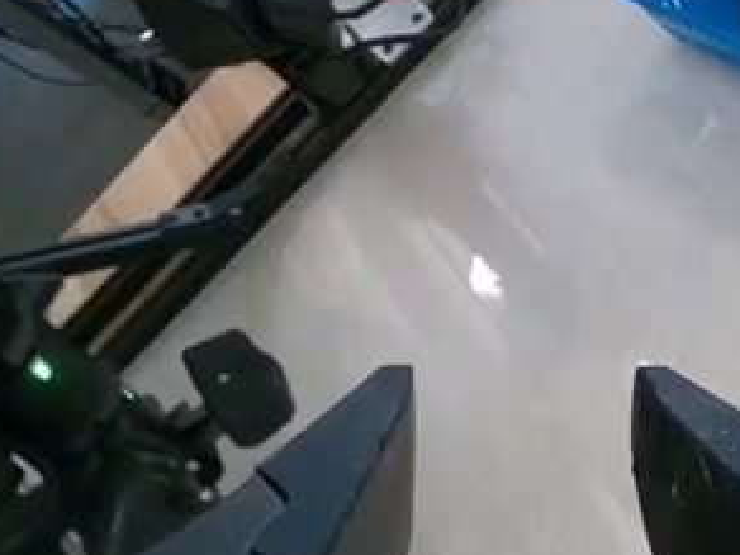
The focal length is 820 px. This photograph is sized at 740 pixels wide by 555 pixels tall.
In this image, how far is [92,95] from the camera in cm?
224.7

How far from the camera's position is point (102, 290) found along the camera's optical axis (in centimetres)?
73.2

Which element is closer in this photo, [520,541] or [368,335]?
[520,541]

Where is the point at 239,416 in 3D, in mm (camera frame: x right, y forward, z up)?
(-72, 477, -79)

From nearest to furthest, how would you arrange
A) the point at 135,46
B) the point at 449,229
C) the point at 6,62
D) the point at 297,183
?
the point at 449,229, the point at 297,183, the point at 135,46, the point at 6,62

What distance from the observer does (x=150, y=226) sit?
0.644m

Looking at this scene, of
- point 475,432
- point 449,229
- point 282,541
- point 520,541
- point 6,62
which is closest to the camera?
point 282,541

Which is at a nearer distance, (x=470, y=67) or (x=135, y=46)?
(x=470, y=67)

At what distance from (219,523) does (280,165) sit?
594 mm

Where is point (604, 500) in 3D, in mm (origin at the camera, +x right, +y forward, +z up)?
(125, 425, -118)

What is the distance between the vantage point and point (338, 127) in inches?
25.07

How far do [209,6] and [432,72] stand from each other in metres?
0.176

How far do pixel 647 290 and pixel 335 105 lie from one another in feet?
0.934

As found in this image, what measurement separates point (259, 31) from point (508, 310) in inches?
9.37

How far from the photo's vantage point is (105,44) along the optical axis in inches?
71.20

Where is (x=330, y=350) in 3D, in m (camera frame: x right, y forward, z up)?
(-0.025, 0.578, -0.051)

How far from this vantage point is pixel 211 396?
1.591ft

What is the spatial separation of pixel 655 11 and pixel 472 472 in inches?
11.32

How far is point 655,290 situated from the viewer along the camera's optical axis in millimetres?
448

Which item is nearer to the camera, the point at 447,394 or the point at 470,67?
the point at 447,394

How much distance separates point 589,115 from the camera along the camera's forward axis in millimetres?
515

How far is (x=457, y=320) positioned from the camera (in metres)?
0.523

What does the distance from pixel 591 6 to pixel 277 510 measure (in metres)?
0.540
